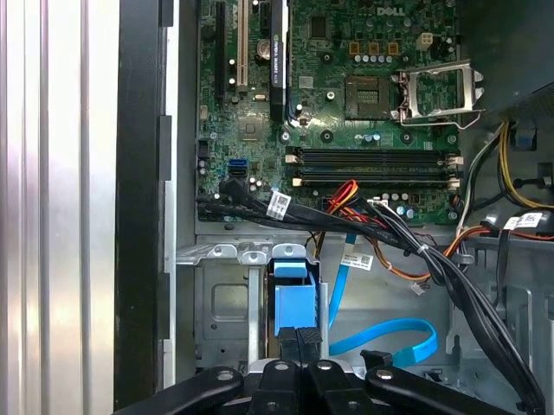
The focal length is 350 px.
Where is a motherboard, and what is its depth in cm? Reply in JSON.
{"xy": [346, 104], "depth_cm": 31.9}
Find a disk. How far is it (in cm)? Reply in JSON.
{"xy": [290, 303], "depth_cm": 17.6}
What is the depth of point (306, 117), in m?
0.320
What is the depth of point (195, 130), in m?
0.318
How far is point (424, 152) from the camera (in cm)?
31.4
